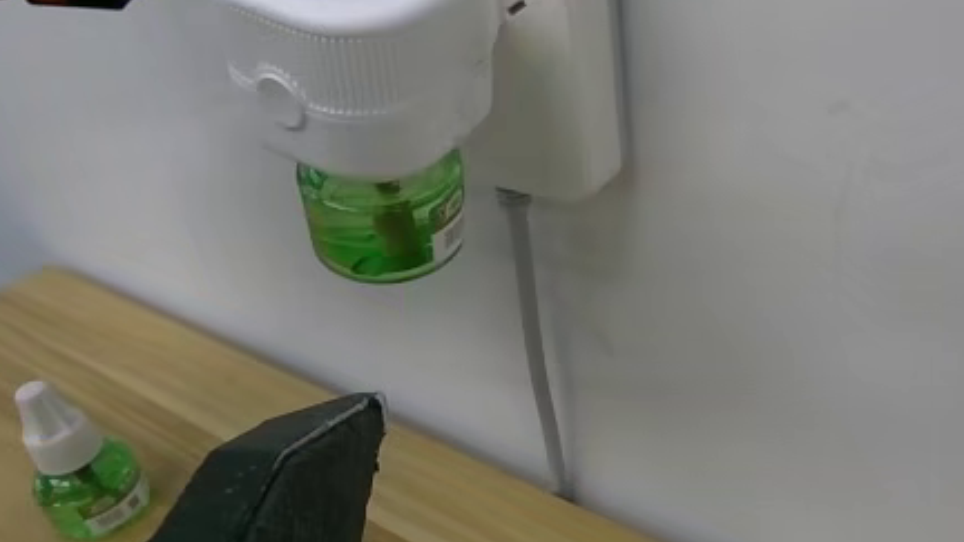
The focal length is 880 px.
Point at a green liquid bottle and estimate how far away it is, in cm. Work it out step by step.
Pixel: (380, 219)
Endpoints: (308, 228), (464, 212)
Size in pixels = √((464 − 308)² + (228 − 212)²) = 157 px
Physical size ≈ 4.3 cm
Depth = focal length × physical size ÷ size in pixels = 880 × 4.3 ÷ 157 = 24.1 cm
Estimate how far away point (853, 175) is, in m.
0.251
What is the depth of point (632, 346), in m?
0.345
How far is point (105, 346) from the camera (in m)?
0.533
